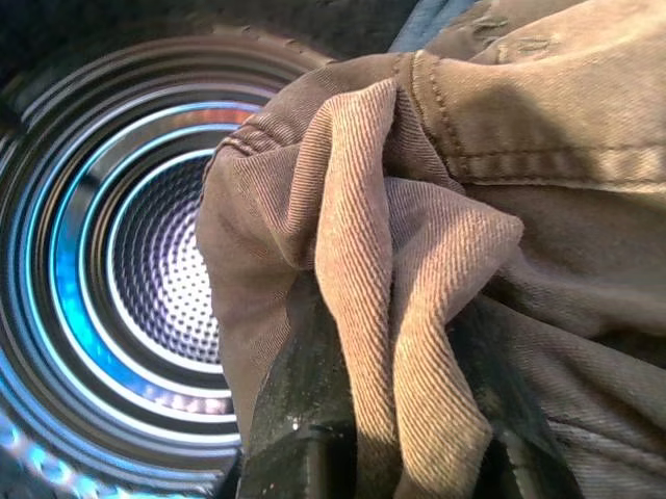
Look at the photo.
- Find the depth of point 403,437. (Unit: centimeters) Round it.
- Approx. 5 cm
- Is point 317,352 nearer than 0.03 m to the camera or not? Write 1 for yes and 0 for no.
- 0
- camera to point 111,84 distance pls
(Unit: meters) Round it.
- Approx. 0.52 m
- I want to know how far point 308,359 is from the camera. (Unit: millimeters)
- Approx. 61 mm
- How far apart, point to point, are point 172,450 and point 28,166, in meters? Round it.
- Approx. 0.39 m
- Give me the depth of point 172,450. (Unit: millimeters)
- Approx. 516 mm
